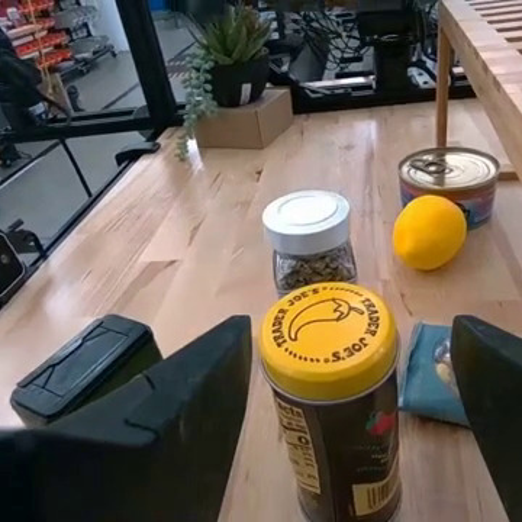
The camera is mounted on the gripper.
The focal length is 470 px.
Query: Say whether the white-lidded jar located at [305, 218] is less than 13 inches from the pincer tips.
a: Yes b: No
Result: a
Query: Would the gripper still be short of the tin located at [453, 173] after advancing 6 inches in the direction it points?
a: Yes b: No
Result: a
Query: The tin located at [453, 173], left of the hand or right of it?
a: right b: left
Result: a
